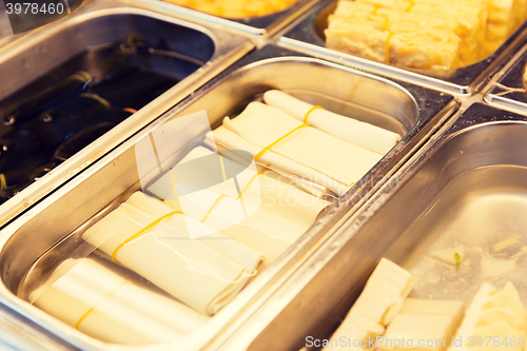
The camera is separated from the white spring roll at (114, 305) by 56.2 cm.
The image puts the rubber band around roll at (142, 232) at a depth of 61.3 cm.
In reality, the white spring roll at (114, 305) is 5.1 cm wide.
The true width of the rubber band around roll at (142, 232) is 0.4 cm.
